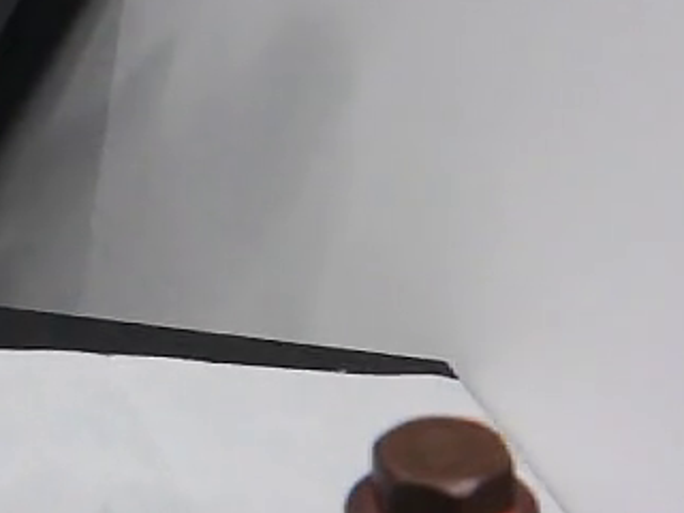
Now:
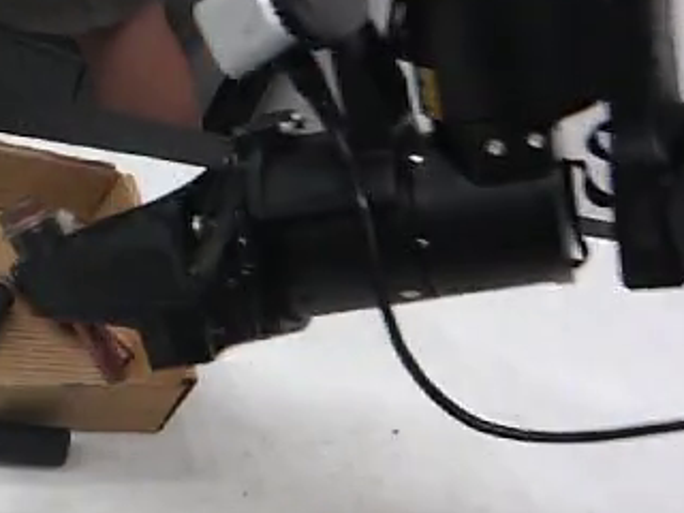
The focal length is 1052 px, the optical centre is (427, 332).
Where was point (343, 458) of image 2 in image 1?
out of view
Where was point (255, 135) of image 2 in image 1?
moved
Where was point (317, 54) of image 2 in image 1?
moved
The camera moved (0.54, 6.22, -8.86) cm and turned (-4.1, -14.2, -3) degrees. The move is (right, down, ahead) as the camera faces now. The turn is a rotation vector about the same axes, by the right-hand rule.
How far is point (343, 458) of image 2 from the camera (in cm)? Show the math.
In image 1: out of view, so can't triangulate
Depth ≈ 57.2 cm
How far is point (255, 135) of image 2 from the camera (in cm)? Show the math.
In image 1: it moved, so can't triangulate
Depth ≈ 34.6 cm
